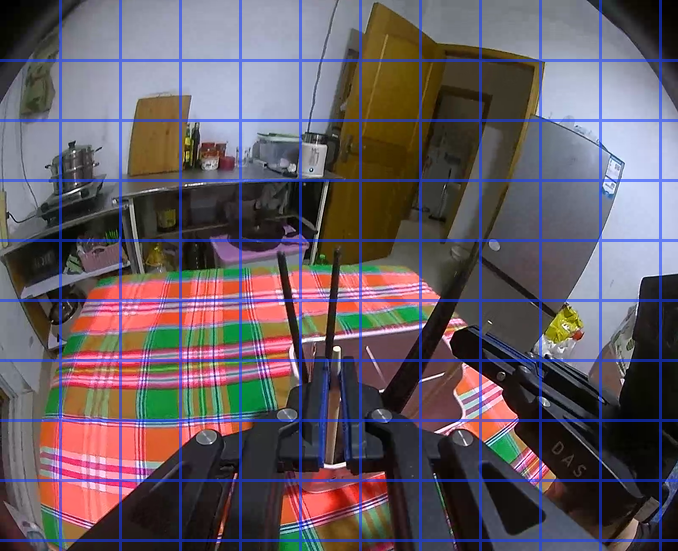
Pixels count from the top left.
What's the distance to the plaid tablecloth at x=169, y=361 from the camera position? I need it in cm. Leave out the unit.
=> 28.7
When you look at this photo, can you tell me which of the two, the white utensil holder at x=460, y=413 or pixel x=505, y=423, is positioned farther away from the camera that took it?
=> pixel x=505, y=423
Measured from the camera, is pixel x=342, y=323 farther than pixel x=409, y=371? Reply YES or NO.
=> YES
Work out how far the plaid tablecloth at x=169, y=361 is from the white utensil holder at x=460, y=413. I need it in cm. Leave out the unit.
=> 34.6
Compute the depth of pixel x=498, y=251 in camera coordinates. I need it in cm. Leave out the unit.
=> 102.5
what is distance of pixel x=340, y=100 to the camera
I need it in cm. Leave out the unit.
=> 143.1
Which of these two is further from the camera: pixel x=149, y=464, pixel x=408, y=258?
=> pixel x=408, y=258
